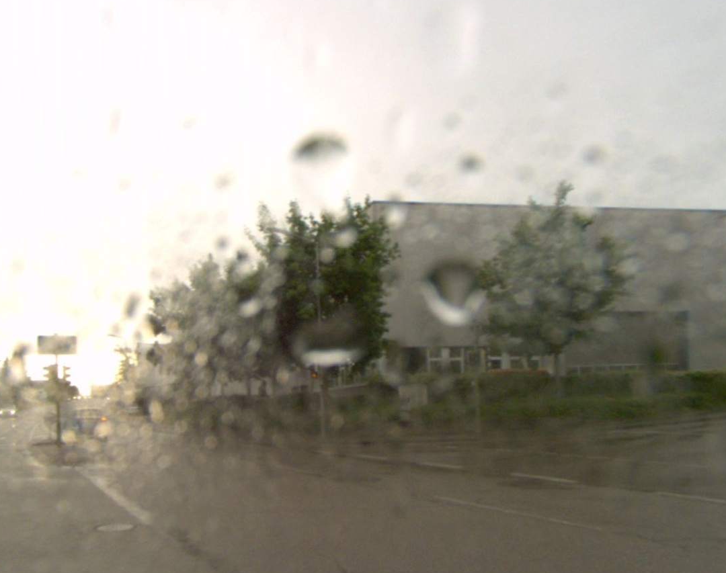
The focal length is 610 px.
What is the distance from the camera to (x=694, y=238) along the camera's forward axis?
42498 millimetres

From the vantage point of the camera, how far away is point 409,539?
292 inches

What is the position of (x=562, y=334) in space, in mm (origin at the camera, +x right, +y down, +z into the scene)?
(7532, 2134, 26654)

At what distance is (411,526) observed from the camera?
824cm

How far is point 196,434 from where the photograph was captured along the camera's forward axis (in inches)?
1238

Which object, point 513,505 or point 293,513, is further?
point 513,505

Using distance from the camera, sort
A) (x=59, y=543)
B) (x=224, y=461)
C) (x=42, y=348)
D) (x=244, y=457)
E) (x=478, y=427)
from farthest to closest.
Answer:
(x=478, y=427), (x=42, y=348), (x=244, y=457), (x=224, y=461), (x=59, y=543)

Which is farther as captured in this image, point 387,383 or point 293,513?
point 387,383

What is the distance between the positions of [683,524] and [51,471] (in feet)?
43.4

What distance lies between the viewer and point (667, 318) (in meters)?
41.4

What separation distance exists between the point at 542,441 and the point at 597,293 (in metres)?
6.95

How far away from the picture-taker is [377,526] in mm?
8086

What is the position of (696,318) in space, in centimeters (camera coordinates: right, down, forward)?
(1887, 241, 4158)

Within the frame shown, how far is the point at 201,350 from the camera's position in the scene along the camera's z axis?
33038 millimetres

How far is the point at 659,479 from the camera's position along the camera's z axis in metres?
13.5

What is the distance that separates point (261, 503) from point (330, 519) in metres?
1.88

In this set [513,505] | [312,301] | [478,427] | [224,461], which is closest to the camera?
[513,505]

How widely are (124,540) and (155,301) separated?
3611 centimetres

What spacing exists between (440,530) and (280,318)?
20.4 m

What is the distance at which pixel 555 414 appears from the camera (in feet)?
80.0

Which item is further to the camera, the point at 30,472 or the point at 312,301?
the point at 312,301

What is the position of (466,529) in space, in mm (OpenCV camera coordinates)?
(1335, 3194, 8088)

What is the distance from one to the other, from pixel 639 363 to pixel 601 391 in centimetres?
1426
